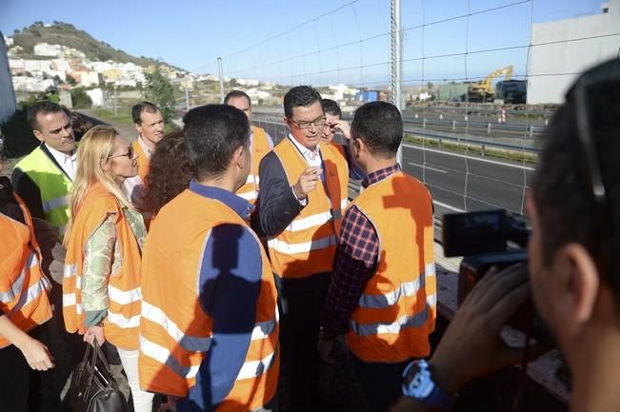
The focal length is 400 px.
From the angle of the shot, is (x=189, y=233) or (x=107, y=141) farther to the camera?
(x=107, y=141)

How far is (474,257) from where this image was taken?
87 cm

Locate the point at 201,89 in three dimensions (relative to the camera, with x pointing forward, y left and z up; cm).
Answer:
(2009, 544, 582)

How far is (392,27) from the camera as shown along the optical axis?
315cm

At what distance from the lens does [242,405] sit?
5.15ft

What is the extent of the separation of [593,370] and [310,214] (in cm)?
211

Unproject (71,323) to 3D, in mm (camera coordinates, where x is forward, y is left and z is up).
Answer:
(2277, 1352, -671)

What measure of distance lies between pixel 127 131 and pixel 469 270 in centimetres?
2314

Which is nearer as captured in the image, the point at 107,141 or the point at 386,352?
the point at 386,352

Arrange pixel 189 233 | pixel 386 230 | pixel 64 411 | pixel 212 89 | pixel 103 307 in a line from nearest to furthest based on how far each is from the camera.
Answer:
pixel 189 233 < pixel 386 230 < pixel 103 307 < pixel 64 411 < pixel 212 89

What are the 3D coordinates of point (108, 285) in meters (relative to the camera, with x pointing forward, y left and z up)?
(2.12, 1.07, -0.42)

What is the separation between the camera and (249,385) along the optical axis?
61.1 inches

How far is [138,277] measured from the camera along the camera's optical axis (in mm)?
2199

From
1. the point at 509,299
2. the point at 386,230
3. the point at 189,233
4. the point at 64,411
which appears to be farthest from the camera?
the point at 64,411

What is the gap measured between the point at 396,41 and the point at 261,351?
2.62m

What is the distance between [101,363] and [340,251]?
145 centimetres

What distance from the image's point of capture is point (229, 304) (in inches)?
55.6

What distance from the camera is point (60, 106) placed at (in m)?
3.48

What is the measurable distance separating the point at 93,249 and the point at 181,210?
785 mm

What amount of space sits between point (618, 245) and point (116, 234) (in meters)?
2.13

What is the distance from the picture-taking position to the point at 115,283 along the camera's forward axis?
212 cm

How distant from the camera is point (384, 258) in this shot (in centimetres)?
178

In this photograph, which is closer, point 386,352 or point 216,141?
point 216,141
